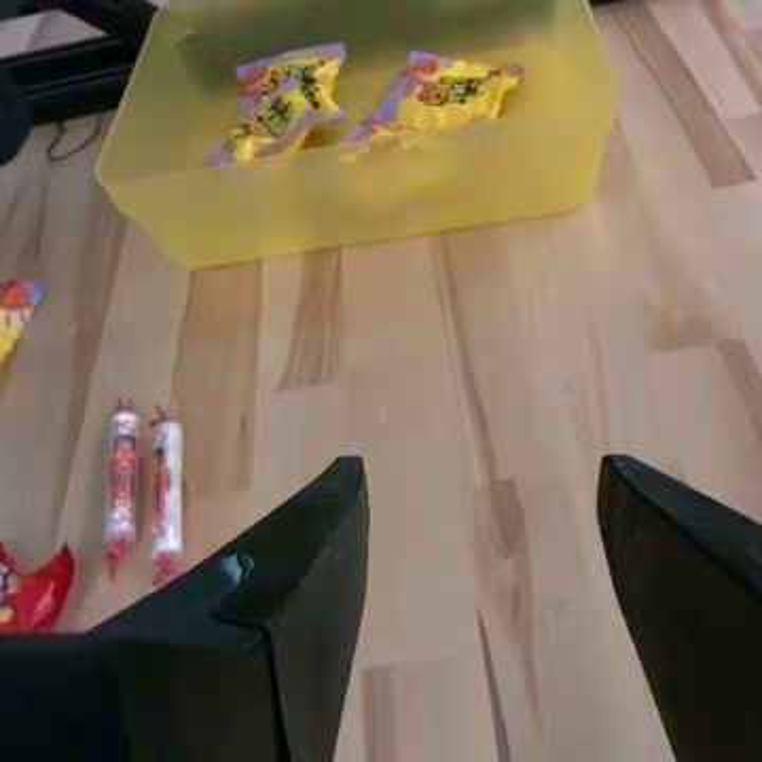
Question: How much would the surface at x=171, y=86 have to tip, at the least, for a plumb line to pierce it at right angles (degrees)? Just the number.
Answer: 78

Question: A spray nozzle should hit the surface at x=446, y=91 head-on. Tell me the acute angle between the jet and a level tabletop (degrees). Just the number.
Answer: 87

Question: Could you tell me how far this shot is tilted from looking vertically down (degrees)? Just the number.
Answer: 38

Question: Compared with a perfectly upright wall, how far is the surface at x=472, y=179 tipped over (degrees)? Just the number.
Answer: 2

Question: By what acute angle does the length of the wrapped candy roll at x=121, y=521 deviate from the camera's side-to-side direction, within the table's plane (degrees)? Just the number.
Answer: 79

